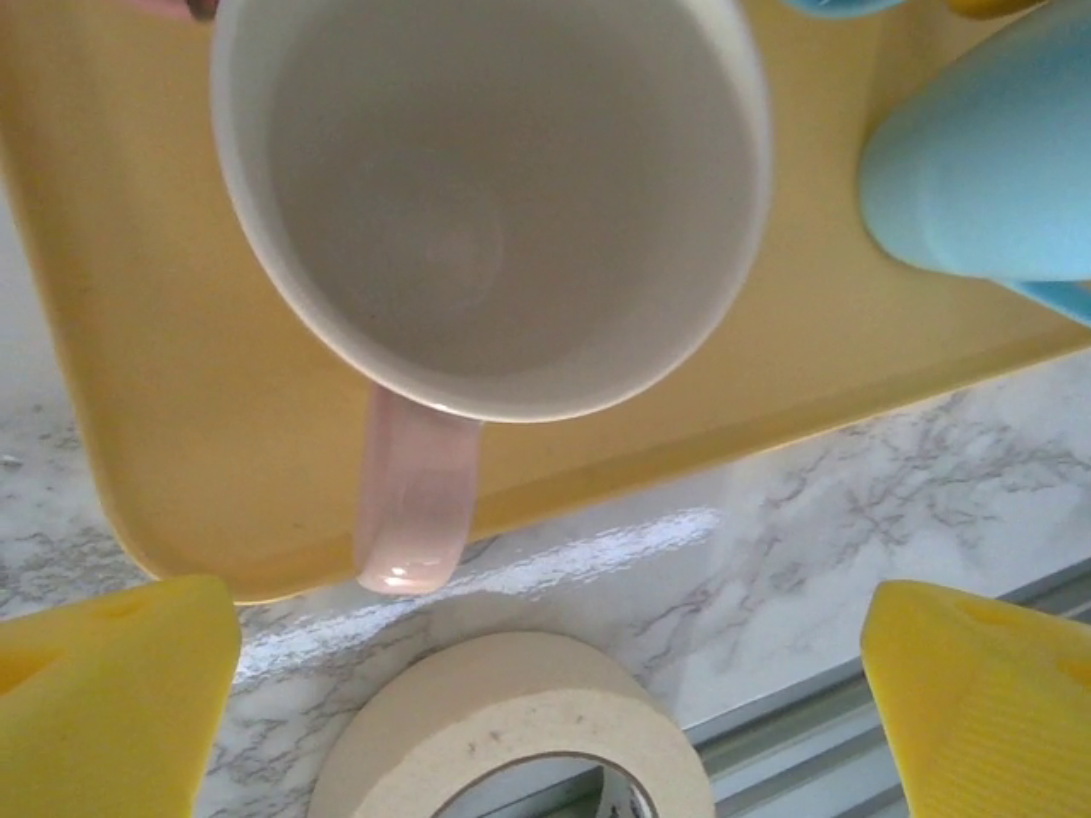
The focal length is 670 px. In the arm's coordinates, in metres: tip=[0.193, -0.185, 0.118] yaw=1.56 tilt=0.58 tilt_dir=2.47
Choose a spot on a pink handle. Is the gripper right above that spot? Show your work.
Pink handle: at (418, 495)
Spot straight below the gripper: (417, 484)
Gap right in the picture ≈ -0.015 m
Gap up in the picture ≈ 0.016 m
Picture right, in the arm's axes = (cos(yaw), sin(yaw)) = (cos(1.56), sin(1.56)) = (0.011, 1.000)
Picture up, in the arm's axes = (-sin(yaw), cos(yaw)) = (-1.000, 0.011)
Move = gap right × picture right + gap up × picture up = -0.015 × (0.011, 1.000) + 0.016 × (-1.000, 0.011) = (-0.016, -0.015) m
New position = tip + move = (0.193, -0.185) + (-0.016, -0.015) = (0.177, -0.200) m
Distance to move = √((-0.016)² + (-0.015)²) = 0.022 m
Lined up (within 0.02 m)? 0.022 ≥ 0.02, so no
